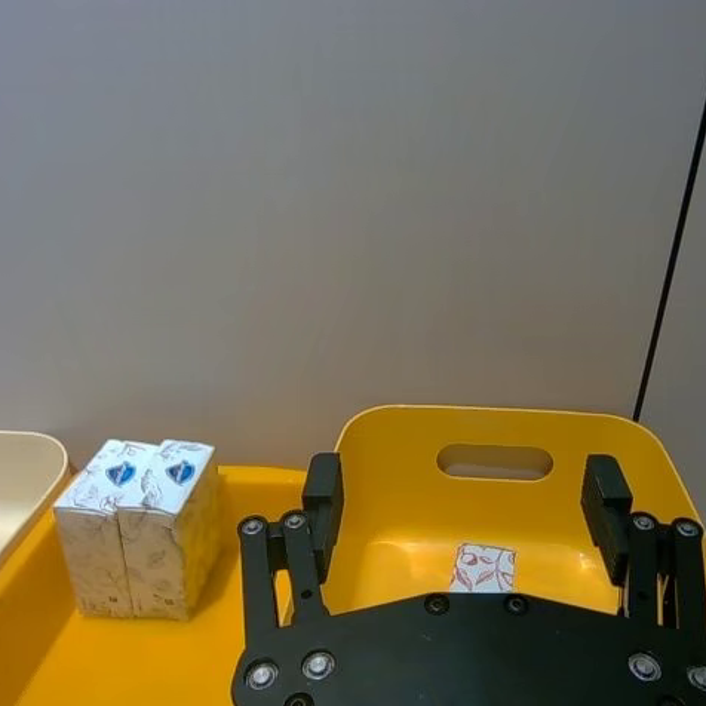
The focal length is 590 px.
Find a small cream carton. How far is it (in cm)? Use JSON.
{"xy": [169, 515], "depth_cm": 32.5}
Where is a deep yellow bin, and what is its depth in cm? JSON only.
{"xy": [25, 653], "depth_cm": 33.5}
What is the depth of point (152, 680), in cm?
34.4
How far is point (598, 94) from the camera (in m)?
0.29
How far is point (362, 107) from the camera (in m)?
0.30
